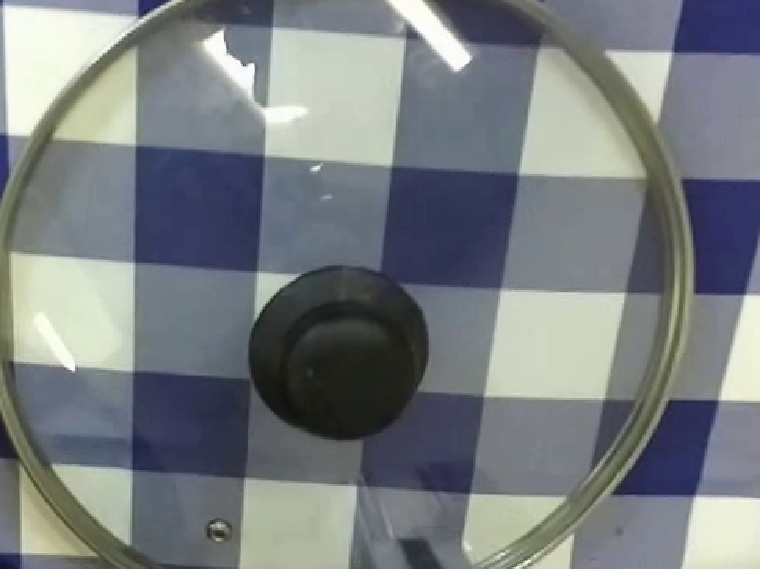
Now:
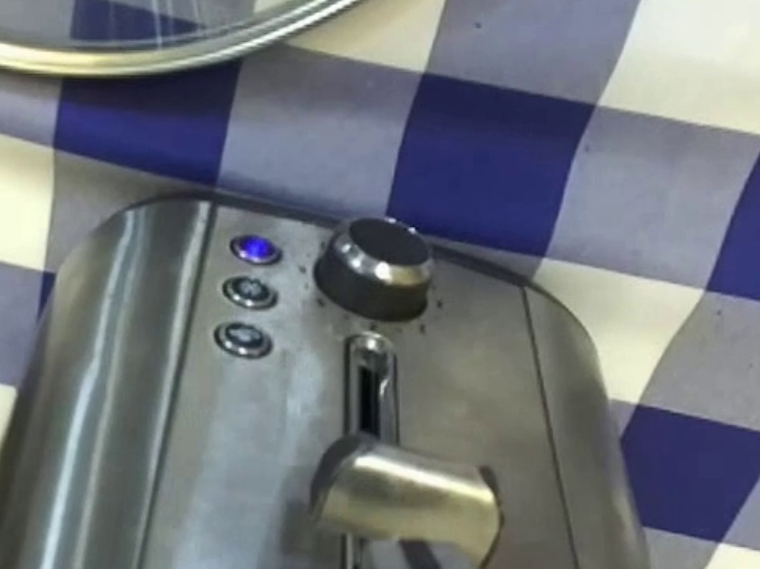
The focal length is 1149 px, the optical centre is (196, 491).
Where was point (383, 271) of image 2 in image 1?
out of view
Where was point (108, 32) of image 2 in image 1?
out of view
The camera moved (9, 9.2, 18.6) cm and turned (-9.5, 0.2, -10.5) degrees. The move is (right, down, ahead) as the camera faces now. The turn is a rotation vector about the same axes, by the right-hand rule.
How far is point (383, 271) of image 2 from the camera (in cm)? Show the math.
Match in image 1: out of view, so can't triangulate
Estimated depth ≈ 25.9 cm
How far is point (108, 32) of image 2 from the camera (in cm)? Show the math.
Match in image 1: out of view, so can't triangulate
Estimated depth ≈ 29.0 cm
